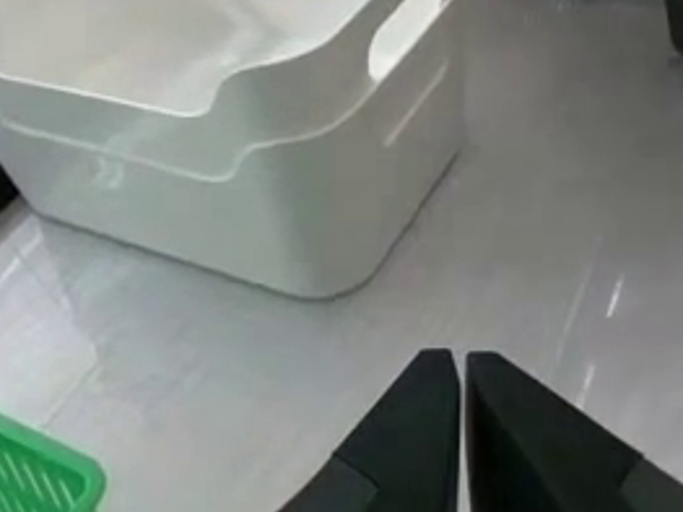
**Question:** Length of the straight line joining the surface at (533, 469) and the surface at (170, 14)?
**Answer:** 39.2 cm

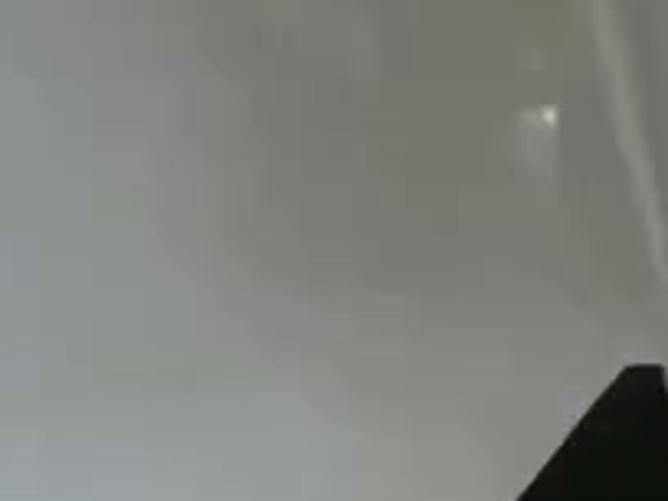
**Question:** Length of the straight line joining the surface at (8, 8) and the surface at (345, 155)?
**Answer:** 6.1 cm

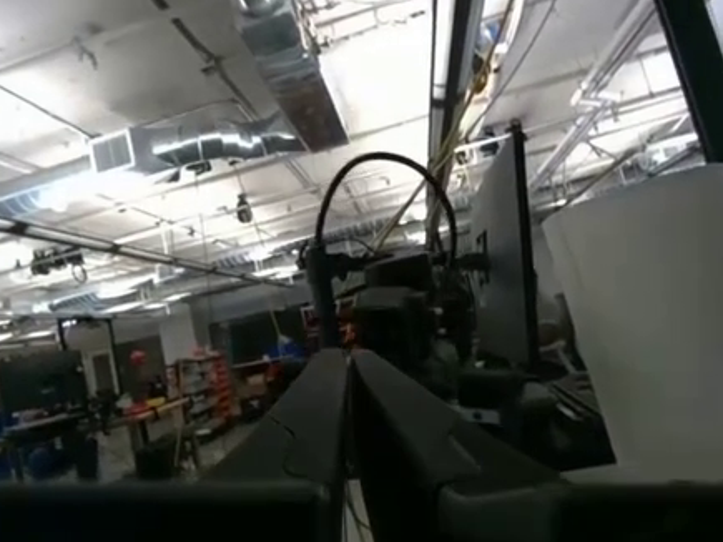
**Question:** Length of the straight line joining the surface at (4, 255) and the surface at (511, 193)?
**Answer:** 516.3 cm

